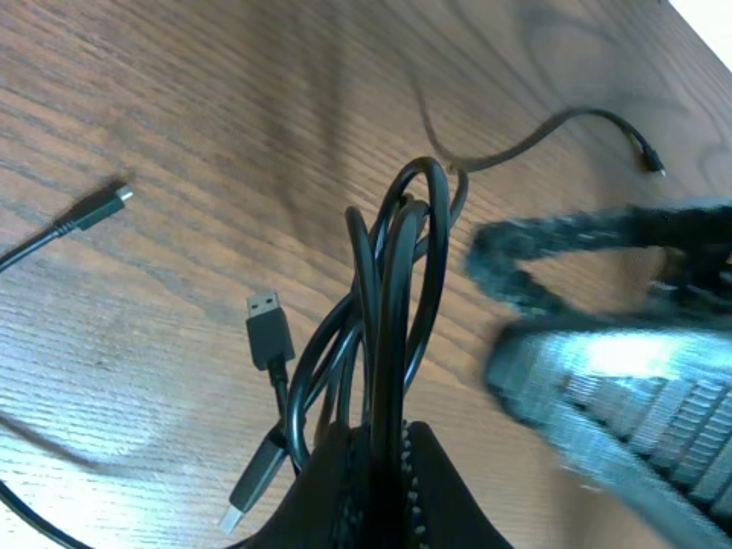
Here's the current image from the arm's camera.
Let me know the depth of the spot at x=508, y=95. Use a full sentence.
The distance between the lens and the spot at x=508, y=95 is 331 mm.

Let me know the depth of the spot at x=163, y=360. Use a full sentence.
The distance between the lens and the spot at x=163, y=360 is 247 mm.

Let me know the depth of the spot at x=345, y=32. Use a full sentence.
The distance between the lens and the spot at x=345, y=32 is 272 mm.

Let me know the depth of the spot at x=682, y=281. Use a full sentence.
The distance between the lens and the spot at x=682, y=281 is 142 mm.

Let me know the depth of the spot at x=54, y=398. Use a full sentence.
The distance between the lens and the spot at x=54, y=398 is 226 mm.

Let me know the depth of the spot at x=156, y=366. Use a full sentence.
The distance between the lens and the spot at x=156, y=366 is 245 mm.

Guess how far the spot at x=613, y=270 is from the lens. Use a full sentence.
Relative to the camera, the spot at x=613, y=270 sits at a depth of 403 mm.

